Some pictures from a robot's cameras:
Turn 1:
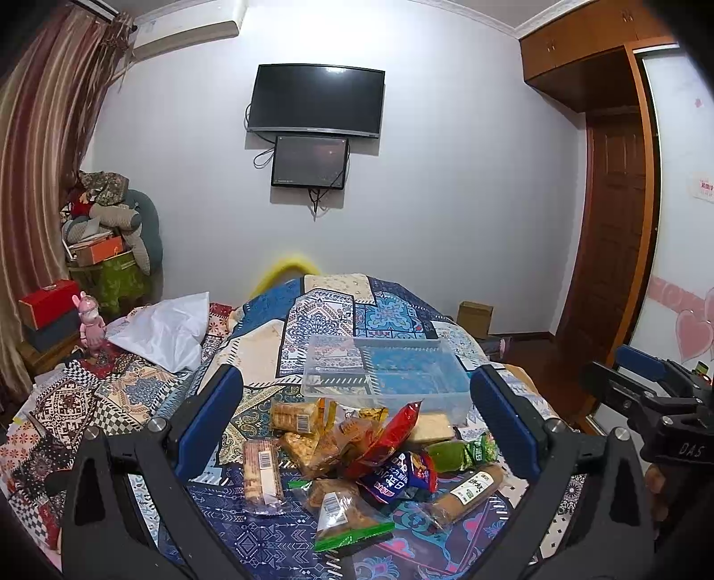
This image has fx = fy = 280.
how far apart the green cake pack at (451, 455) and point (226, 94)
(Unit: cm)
185.9 cm.
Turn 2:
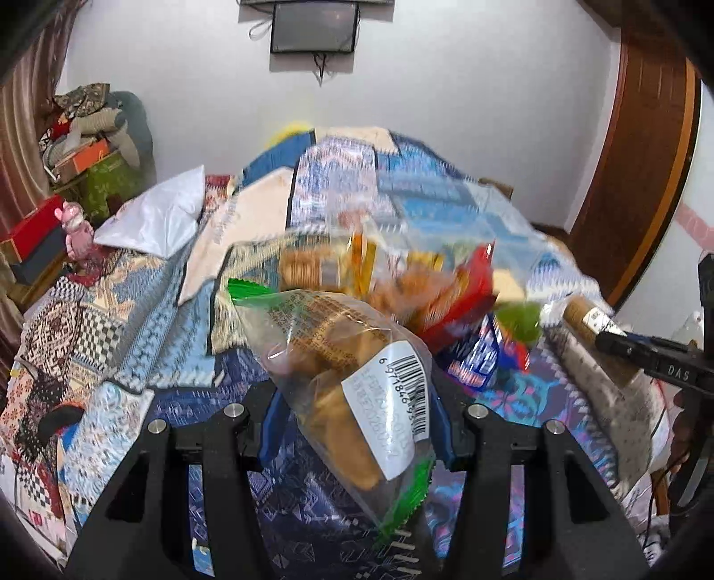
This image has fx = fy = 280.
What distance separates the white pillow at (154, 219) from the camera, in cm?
65.2 cm.
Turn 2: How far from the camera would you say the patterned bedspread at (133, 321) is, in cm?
26.5 cm.
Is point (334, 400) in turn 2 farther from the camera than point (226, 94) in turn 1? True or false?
False.
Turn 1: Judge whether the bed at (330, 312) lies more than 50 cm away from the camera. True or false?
True.
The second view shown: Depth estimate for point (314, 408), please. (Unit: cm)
8.4 cm.
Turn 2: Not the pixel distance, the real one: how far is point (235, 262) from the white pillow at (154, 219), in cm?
60.8 cm.
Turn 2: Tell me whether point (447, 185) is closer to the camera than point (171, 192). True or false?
True.
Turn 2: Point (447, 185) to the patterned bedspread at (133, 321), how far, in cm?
65.1 cm.
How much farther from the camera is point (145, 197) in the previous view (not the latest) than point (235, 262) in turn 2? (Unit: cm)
93.9 cm.
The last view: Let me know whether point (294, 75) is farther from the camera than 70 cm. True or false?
True.
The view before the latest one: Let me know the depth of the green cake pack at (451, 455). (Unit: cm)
28.7 cm.
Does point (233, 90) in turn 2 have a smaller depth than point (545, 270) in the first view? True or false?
True.
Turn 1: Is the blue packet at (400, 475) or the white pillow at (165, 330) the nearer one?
The blue packet.
